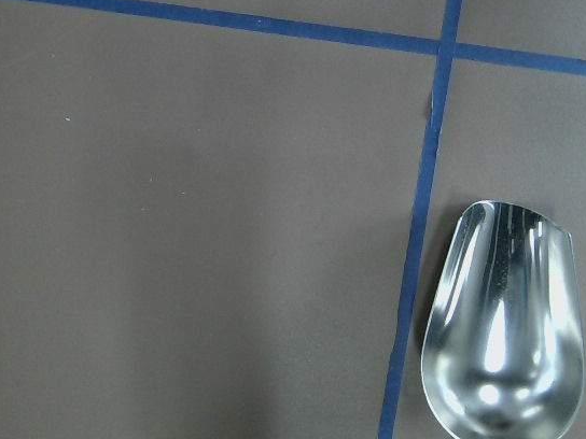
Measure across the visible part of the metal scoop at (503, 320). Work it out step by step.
Real span ≈ 9.4 cm
Edges: (429, 320), (580, 320)
Span in pixels = 580 − 429 = 151 px
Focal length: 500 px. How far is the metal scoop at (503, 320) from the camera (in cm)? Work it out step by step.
Distance from the camera = focal length × real span ÷ span in pixels = 500 × 9.4 ÷ 151 = 31.1 cm
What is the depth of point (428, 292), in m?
0.33
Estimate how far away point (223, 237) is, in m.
0.33
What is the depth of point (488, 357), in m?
0.31
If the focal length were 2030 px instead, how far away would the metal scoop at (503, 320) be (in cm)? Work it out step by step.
Distance from the camera = focal length × real span ÷ span in pixels = 2030 × 9.4 ÷ 151 = 126.4 cm
